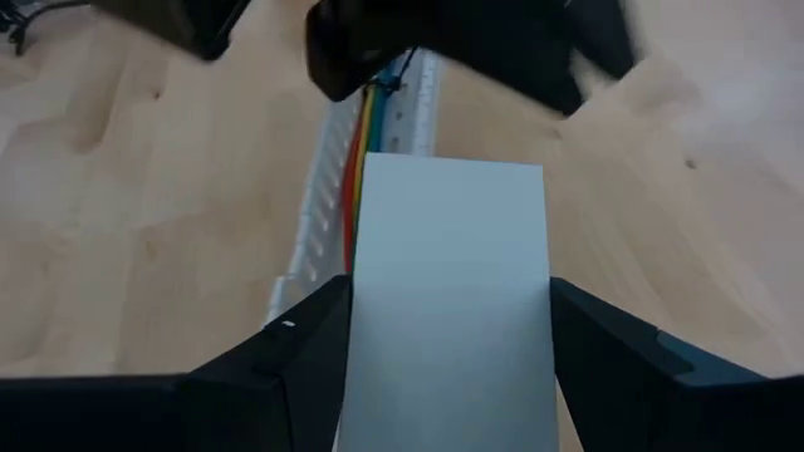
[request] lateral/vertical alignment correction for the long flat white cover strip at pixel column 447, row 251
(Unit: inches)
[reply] right 0.0 inches, then up 0.5 inches
